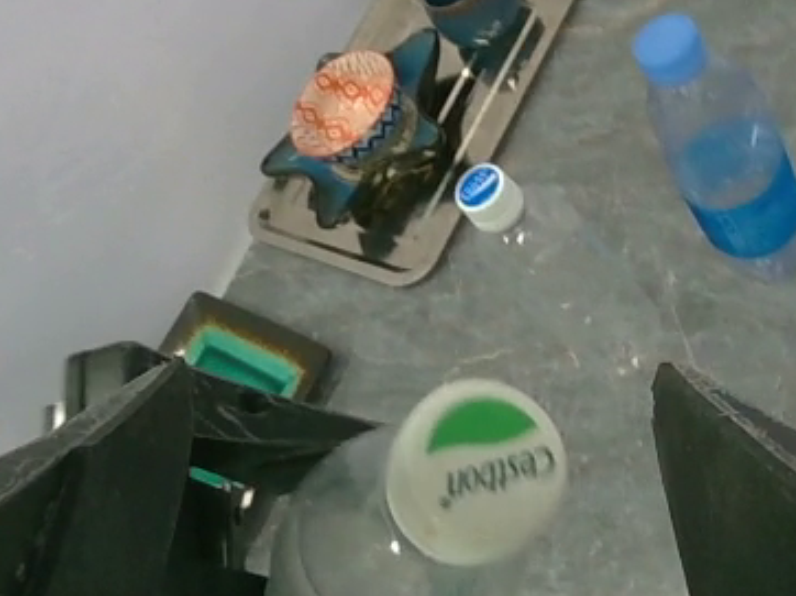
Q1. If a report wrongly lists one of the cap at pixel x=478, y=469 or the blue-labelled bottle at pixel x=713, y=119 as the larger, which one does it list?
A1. The cap.

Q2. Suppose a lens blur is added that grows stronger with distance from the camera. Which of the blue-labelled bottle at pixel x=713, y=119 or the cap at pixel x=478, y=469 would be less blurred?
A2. The cap.

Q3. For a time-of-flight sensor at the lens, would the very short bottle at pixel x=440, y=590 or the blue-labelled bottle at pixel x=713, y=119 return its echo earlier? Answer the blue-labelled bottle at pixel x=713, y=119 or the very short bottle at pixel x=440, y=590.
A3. The very short bottle.

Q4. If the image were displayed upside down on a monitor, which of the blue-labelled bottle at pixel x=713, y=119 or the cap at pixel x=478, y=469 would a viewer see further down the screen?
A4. The blue-labelled bottle.

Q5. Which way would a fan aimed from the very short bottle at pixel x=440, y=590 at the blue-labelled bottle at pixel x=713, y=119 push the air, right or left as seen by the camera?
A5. Right.

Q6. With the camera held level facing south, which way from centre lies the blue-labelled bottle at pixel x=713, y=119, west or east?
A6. West.

